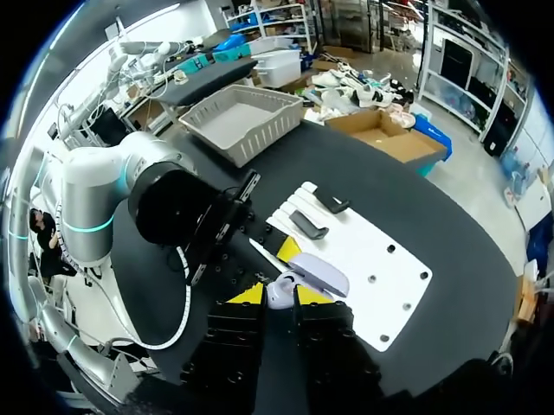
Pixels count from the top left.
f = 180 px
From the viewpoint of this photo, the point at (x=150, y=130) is 211.5 centimeters away.
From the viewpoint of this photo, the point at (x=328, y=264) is 11.8 centimeters away.
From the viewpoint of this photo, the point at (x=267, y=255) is 29.6 centimeters away.
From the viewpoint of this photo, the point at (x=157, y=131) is 214.6 centimeters away.
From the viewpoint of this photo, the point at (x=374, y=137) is 71.1 centimeters away.
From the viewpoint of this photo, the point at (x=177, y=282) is 30.5 centimeters away.
